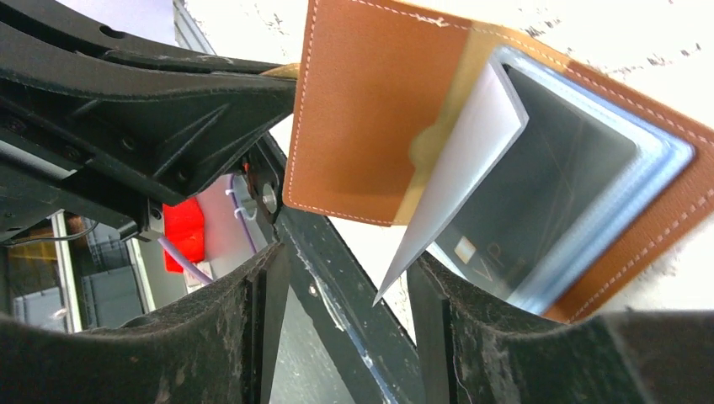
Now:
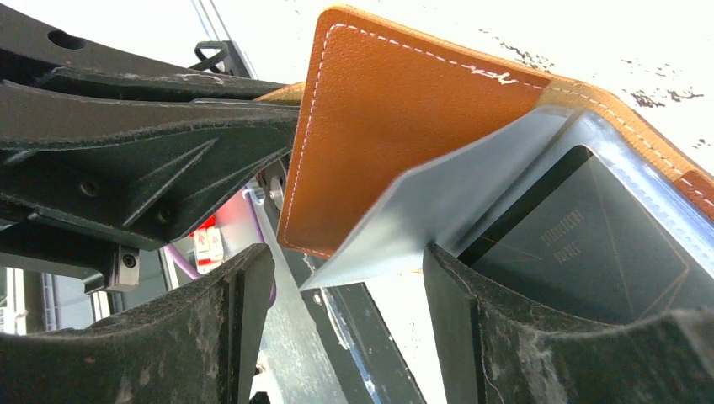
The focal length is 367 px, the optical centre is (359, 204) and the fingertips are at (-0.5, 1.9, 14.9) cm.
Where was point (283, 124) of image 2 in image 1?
[280, 92]
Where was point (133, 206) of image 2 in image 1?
[161, 161]
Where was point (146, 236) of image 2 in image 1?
[170, 189]
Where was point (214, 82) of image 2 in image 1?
[226, 62]
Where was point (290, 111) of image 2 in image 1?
[286, 82]
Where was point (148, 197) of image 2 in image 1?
[173, 153]
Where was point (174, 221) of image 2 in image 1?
[191, 181]
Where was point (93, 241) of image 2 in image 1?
[129, 193]
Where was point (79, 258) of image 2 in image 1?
[120, 206]
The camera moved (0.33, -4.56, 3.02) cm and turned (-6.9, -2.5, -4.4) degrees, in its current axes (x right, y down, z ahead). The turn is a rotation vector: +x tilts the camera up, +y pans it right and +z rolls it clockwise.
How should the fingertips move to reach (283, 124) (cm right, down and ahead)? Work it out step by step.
Match in image 1: (280, 92)
Lens distortion: small
Without the rotation = (280, 92) rotated by (6.9, 2.5, 4.4) degrees = (304, 37)
Shift in y = 37 - 124 = -87 px
Pixels from centre = 37 - 204 = -167 px
Depth = (focal length * move down - pixels from centre * move ahead) / shift = (367 * (-4.56) - (-167) * 3.02) / (-87) = (-1673.52 - (-504.34)) / (-87) = -1169.18 / (-87) = 13.4 cm
Right of the camera = (x - centre x) * depth / focal length = (283 - 359) * 13.4 / 367 = -2.8 cm
Down from the camera = (y - centre y) * depth / focal length = (124 - 204) * 13.4 / 367 = -2.9 cm
From the fingertips = (right, down, depth) - fingertips = (-2.8, -2.9, 13.4) - (-0.5, 1.9, 14.9) = (-2.3, -4.8, -1.5) cm
If I closed now, would that point be between the fingertips? no
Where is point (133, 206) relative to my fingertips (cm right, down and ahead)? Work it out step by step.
Match in image 1: (161, 161)
Lens distortion: small
Without the rotation = (161, 161) rotated by (6.9, 2.5, 4.4) degrees = (182, 102)
Shift in y = 102 - 206 = -104 px
Pixels from centre = 102 - 204 = -102 px
Depth = (focal length * move down - pixels from centre * move ahead) / shift = (367 * (-4.56) - (-102) * 3.02) / (-104) = (-1673.52 - (-308.04)) / (-104) = -1365.48 / (-104) = 13.1 cm
Right of the camera = (x - centre x) * depth / focal length = (133 - 359) * 13.1 / 367 = -8.1 cm
Down from the camera = (y - centre y) * depth / focal length = (206 - 204) * 13.1 / 367 = 0.1 cm
From the fingertips = (right, down, depth) - fingertips = (-8.1, 0.1, 13.1) - (-0.5, 1.9, 14.9) = (-7.6, -1.8, -1.8) cm
If I closed now, would that point be between the fingertips? no
